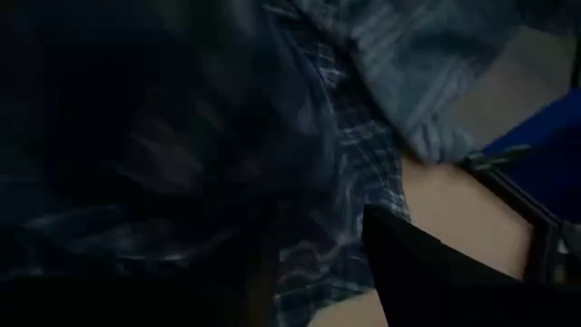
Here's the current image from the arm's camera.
The range from the camera to the point at x=521, y=213 is 38.5 cm.
From the viewpoint of this photo, the point at x=449, y=234 is 34.6 cm away.
The range from the camera to the point at x=528, y=250 is 36.7 cm.
Depth comparison of the point at x=526, y=228 and the point at x=267, y=255: the farther is the point at x=526, y=228.
The photo places the point at x=436, y=153 at a depth of 35.6 cm.
From where the picture was taken, the point at x=373, y=96 is about 36.3 cm away.
